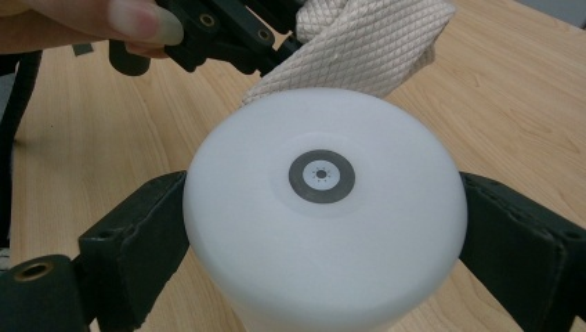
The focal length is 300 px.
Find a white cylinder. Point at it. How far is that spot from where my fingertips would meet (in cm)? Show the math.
Where the fingertips would meet: at (316, 183), depth: about 11.2 cm
White cylinder: at (324, 198), depth: about 7.1 cm
Ahead = object depth - fingertip depth = 7.1 - 11.2 = -4.1 cm
Right of the fingertips: about -0.1 cm
Down from the fingertips: about 0.1 cm
Total distance = sqrt(ahead^2 + right^2 + down^2) = sqrt((-4.1)^2 + (-0.1)^2 + 0.1^2) = 4.1 cm
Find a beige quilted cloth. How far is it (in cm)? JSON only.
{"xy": [366, 38], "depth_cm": 11.6}
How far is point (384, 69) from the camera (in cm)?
12.1
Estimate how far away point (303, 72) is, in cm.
11.9
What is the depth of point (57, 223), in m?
0.217
